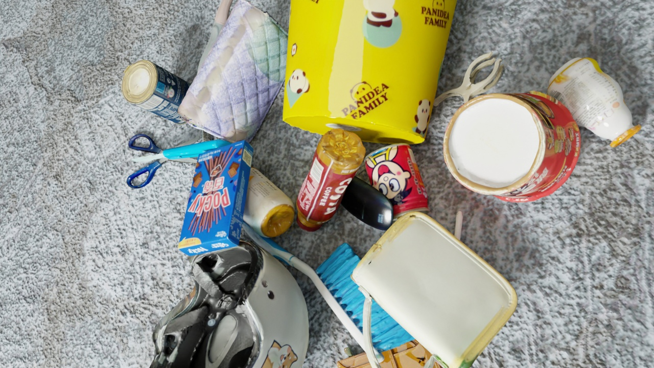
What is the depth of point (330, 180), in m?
0.588
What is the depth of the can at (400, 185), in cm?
62.1
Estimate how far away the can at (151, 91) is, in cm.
78.0
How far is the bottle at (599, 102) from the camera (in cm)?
54.7
